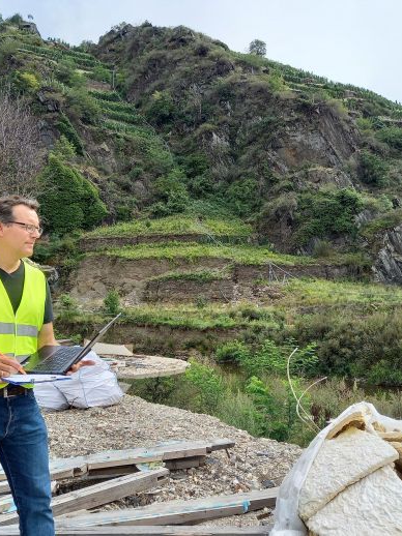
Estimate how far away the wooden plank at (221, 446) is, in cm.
468.4
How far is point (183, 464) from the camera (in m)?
4.383
